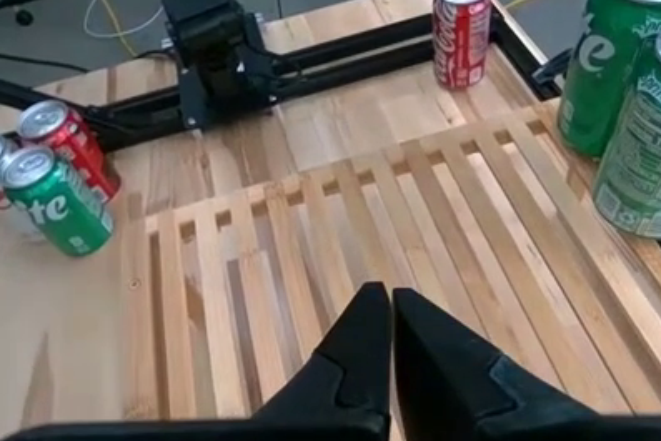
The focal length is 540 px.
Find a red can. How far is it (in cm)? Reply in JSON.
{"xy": [52, 127], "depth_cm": 55.1}
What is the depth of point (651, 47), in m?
0.270
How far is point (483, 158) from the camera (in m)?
0.399
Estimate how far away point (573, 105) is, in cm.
36.2
